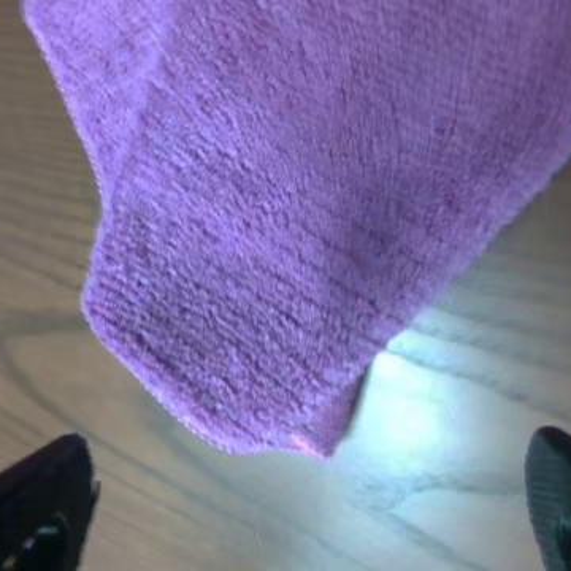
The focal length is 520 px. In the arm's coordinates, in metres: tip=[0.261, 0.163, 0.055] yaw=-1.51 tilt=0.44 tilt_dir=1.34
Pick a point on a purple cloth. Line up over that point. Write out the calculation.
Purple cloth: at (324, 137)
Spot straight below the gripper: (366, 377)
Error right in the image: about -0.016 m
Error up in the image: about 0.058 m
Image right, in the arm's axes = (cos(yaw), sin(yaw)) = (cos(-1.51), sin(-1.51)) = (0.061, -0.998)
Image up, in the arm's axes = (-sin(yaw), cos(yaw)) = (0.998, 0.061)
Move = error right * image right + error up * image up = -0.016 * (0.061, -0.998) + 0.058 * (0.998, 0.061) = (0.057, 0.020) m
Goal = tip + move = (0.261, 0.163) + (0.057, 0.020) = (0.318, 0.183) m
Length of the move = sqrt(0.057^2 + 0.020^2) = 0.060 m
Lined up before the move (within 0.02 m)? 0.060 >= 0.02, so no
